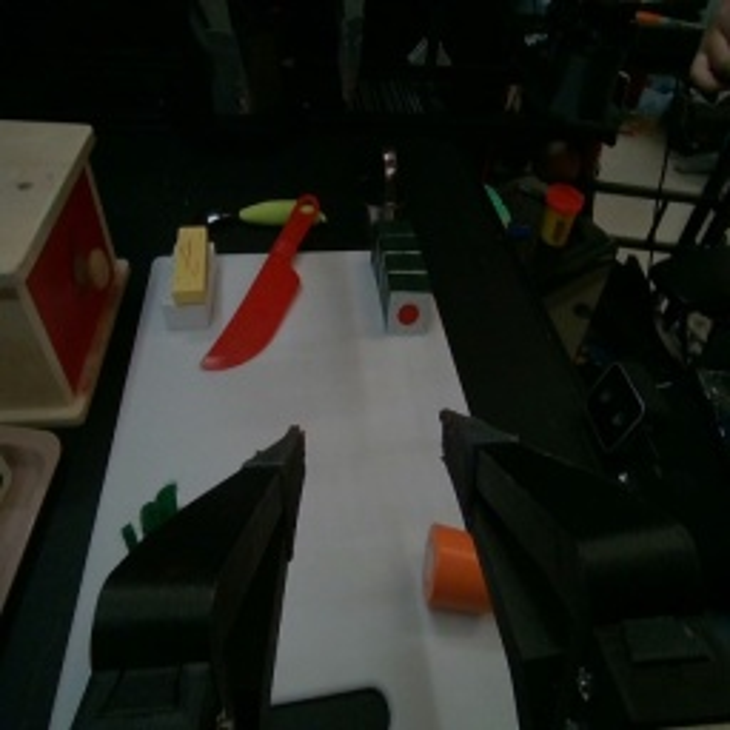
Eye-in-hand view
- the point at (x=540, y=651) range from camera: 101 millimeters
- the point at (x=631, y=625) range from camera: 71 millimeters
- distance from the point at (x=141, y=637) to the point at (x=631, y=625): 78 millimeters
- the point at (x=121, y=623) z-depth: 69 millimeters
- measured depth of the point at (x=186, y=617): 69 millimeters
- the point at (x=186, y=617) → the point at (x=540, y=651) length: 77 millimeters
